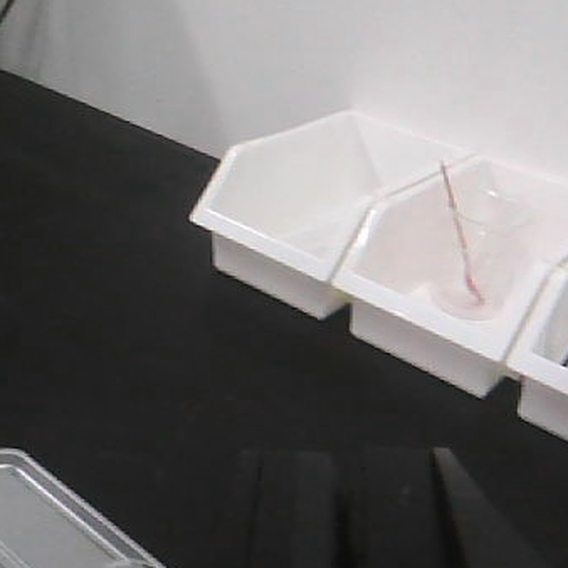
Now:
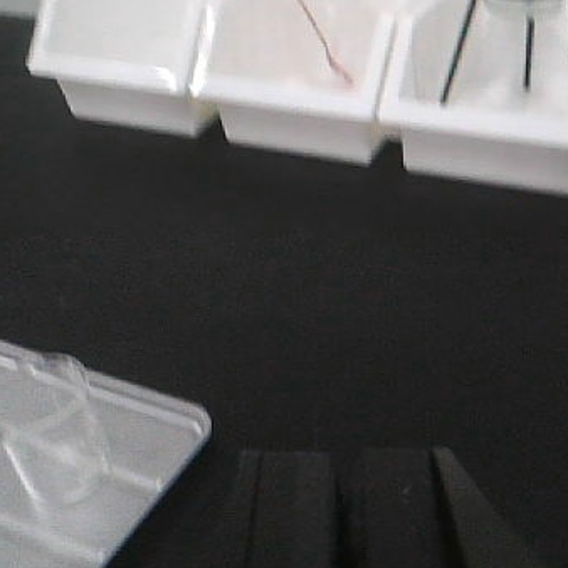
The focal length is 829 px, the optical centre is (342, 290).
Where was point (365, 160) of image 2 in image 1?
[480, 392]
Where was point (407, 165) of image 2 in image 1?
[521, 410]
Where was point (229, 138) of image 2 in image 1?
[353, 330]
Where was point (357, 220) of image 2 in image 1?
[460, 461]
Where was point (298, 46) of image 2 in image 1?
[440, 256]
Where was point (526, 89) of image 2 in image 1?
out of view
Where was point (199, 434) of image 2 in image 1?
out of view
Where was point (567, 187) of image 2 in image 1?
out of view
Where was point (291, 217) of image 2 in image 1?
[396, 438]
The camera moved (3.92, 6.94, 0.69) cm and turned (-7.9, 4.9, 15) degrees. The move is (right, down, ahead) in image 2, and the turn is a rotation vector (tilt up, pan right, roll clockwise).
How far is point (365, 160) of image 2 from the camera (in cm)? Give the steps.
In image 1: (480, 392)
Lens distortion: small
Without the rotation = (480, 392) rotated by (7.9, -4.9, -15) degrees = (415, 249)
Parallax in y = 249 - 160 = 89 px
Pixels from centre = 249 - 290 = -41 px
Depth = (focal length × move down - pixels from centre × move ahead) / parallax = (829 × 6.94 - (-41) × 0.69) / 89 = (5753.26 - (-28.29)) / 89 = 5781.55 / 89 = 65.0 cm
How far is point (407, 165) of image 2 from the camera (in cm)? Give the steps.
In image 1: (521, 410)
Lens distortion: small
Without the rotation = (521, 410) rotated by (7.9, -4.9, -15) degrees = (457, 255)
Parallax in y = 255 - 165 = 90 px
Pixels from centre = 255 - 290 = -35 px
Depth = (focal length × move down - pixels from centre × move ahead) / parallax = (829 × 6.94 - (-35) × 0.69) / 90 = (5753.26 - (-24.15)) / 90 = 5777.41 / 90 = 64.2 cm
